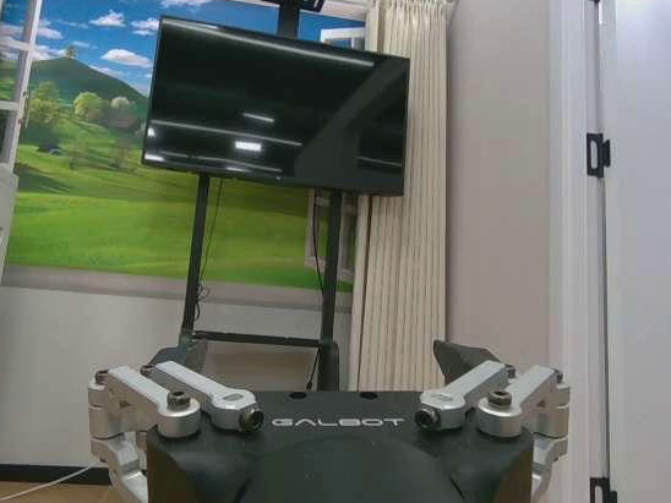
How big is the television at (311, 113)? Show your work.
Real span ≈ 96.3 cm
Edge pixels: (151, 91), (405, 126)
Apparent span = √((405 - 151)² + (126 - 91)²) = 256 px
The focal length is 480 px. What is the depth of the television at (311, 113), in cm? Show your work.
Distance from the camera = focal length × real span / apparent span = 480 × 96.3 / 256 = 180.6 cm
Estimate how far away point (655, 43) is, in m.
1.414
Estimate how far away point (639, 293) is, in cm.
129.8
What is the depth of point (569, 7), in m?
1.425
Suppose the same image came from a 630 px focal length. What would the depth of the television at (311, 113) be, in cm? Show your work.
Distance from the camera = focal length × real span / apparent span = 630 × 96.3 / 256 = 237.0 cm
